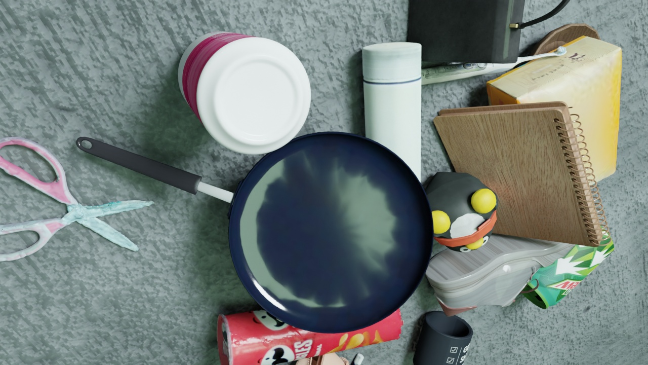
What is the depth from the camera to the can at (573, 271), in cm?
72.9
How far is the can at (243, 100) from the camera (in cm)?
41.2
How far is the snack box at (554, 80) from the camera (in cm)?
61.0
